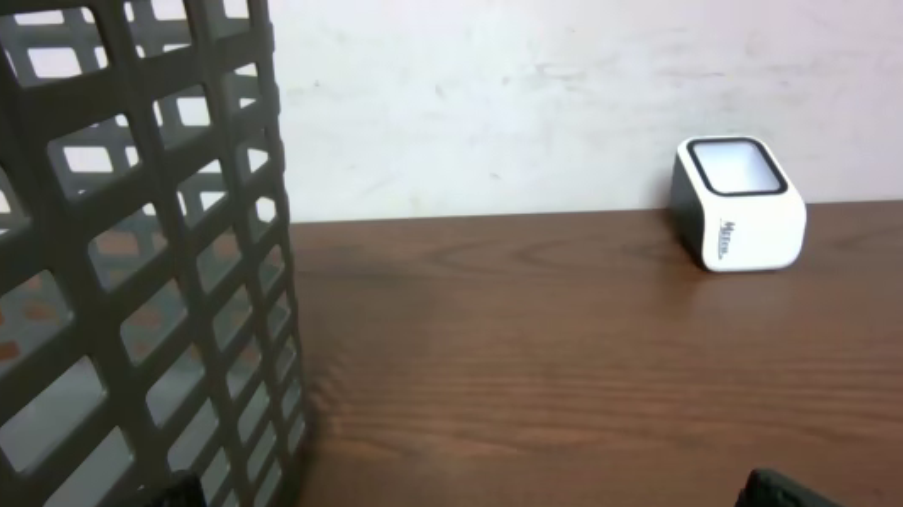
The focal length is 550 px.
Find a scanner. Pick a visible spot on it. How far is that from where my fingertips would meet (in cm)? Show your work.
Where the fingertips would meet: pixel (461, 501), depth ≈ 9.5 cm
Scanner: pixel (739, 202), depth ≈ 46.2 cm
Forward = object depth − fingertip depth = 46.2 − 9.5 = 36.7 cm
Right of the fingertips ≈ 23.1 cm
Down from the fingertips ≈ -12.2 cm
Distance = √(forward² + right² + down²) = √(36.7² + 23.1² + (-12.2)²) = 45.0 cm
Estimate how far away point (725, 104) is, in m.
0.557
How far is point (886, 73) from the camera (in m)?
0.541
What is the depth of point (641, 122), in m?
0.568
